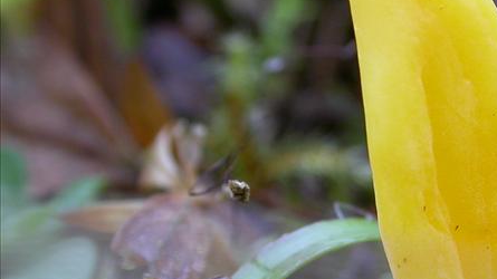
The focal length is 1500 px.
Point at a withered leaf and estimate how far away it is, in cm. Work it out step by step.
Pixel: (174, 241)
Opposite edges: (115, 233), (230, 251)
Size in pixels = √((230 − 115)² + (251 − 233)²) = 116 px
Actual size ≈ 1.1 cm
Depth = focal length × actual size / size in pixels = 1500 × 1.1 / 116 = 14.2 cm
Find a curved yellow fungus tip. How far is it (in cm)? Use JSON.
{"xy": [446, 181], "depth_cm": 11.3}
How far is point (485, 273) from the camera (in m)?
0.118
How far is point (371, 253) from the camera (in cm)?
17.9
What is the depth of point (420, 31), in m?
0.109
